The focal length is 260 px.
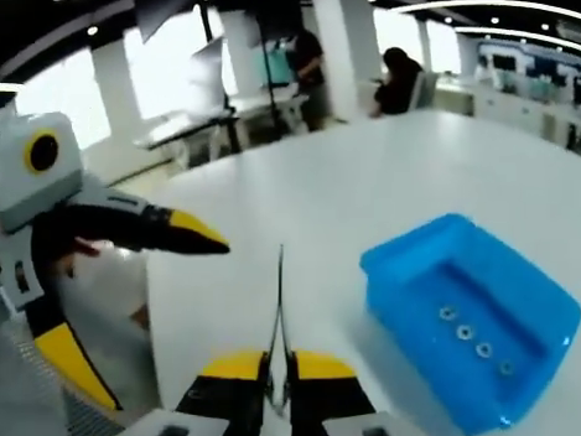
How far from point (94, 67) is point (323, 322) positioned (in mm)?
4412

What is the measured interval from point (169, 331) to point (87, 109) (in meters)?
4.247

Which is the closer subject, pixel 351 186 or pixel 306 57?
pixel 351 186

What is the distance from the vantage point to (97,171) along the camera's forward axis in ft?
10.671

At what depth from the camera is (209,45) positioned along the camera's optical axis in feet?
2.131

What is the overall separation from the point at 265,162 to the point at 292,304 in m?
0.436

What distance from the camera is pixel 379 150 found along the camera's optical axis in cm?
57.7

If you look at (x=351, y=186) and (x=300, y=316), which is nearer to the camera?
(x=300, y=316)

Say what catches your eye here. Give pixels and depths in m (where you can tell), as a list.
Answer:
- blue container (520, 278)
- white table (372, 190): 0.410 m

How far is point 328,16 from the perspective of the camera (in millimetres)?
3087

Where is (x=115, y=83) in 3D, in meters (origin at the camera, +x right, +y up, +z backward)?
(-2.550, 2.024, -2.879)

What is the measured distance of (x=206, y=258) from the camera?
31.9cm

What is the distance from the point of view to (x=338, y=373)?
8.0 centimetres

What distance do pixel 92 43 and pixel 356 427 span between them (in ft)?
15.029

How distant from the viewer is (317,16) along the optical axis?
3257 mm

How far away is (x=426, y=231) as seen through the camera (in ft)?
0.711

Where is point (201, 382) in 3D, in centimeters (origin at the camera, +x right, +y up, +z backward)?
(-2.8, -5.3, -6.9)

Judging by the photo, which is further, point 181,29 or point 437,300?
point 181,29
